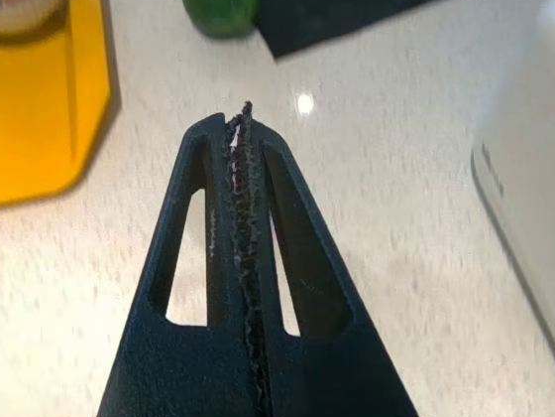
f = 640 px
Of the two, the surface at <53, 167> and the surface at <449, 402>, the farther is the surface at <53, 167>.
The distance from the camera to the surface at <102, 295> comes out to 410 mm.
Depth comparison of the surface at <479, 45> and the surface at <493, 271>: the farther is the surface at <479, 45>.
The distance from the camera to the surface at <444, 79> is 486 mm.
